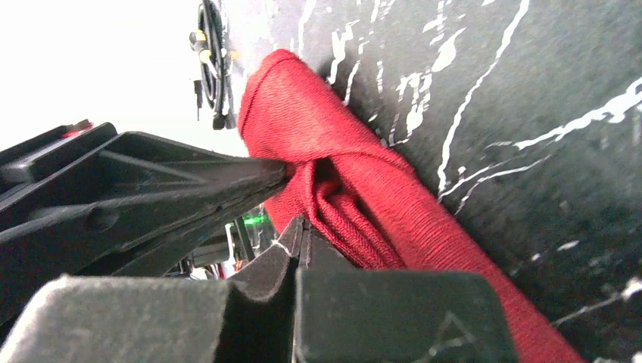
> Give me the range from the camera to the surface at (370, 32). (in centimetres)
12.3 centimetres.
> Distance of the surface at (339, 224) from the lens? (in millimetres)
119 millimetres.
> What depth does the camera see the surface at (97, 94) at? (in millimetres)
514 millimetres.
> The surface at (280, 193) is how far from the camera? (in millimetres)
160 millimetres.
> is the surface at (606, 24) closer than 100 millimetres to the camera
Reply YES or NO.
YES.
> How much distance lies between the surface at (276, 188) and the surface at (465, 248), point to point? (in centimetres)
9.0 centimetres.
